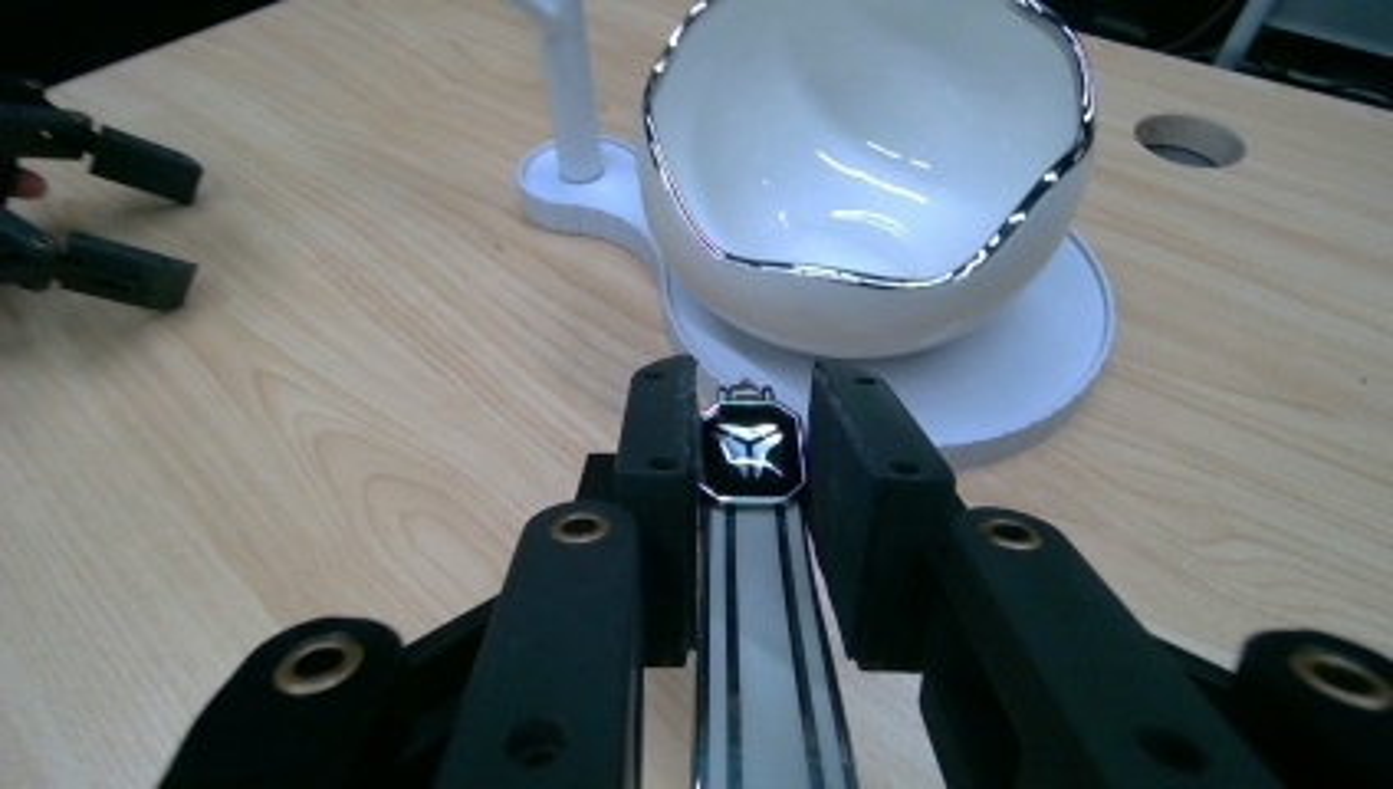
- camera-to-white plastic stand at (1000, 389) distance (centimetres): 23.6
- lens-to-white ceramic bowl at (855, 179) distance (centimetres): 26.9
